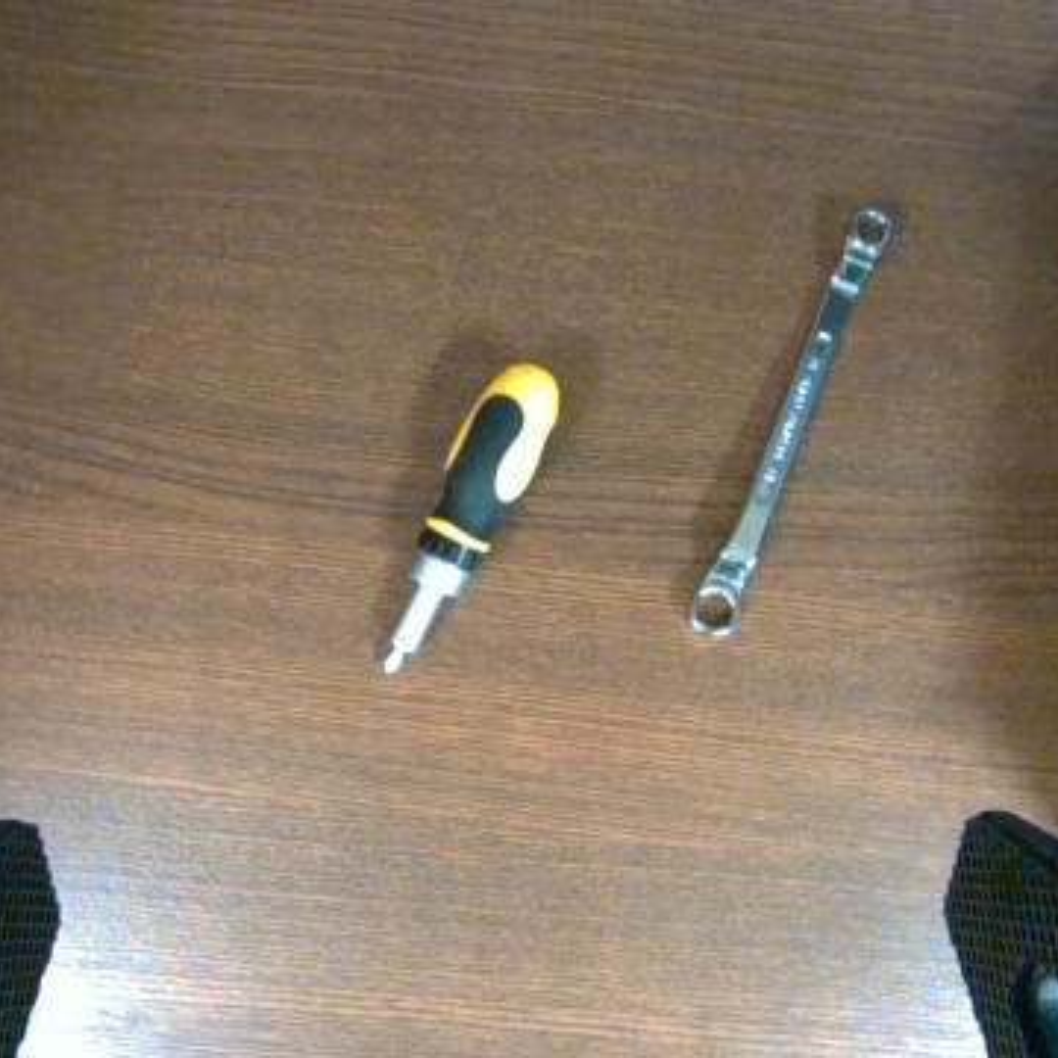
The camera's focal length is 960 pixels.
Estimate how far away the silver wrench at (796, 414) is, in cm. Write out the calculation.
Physical size: about 16.8 cm
Endpoints: (704, 633), (881, 214)
Size in pixels = sqrt((881 - 704)^2 + (633 - 214)^2) = 455 px
Depth = focal length * physical size / size in pixels = 960 * 16.8 / 455 = 35.4 cm
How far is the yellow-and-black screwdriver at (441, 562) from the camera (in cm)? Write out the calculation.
Physical size: about 12.1 cm
Endpoints: (387, 671), (538, 369)
Size in pixels = sqrt((538 - 387)^2 + (671 - 369)^2) = 338 px
Depth = focal length * physical size / size in pixels = 960 * 12.1 / 338 = 34.4 cm
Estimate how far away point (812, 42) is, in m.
0.36
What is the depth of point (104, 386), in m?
0.36
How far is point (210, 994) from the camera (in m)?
0.35
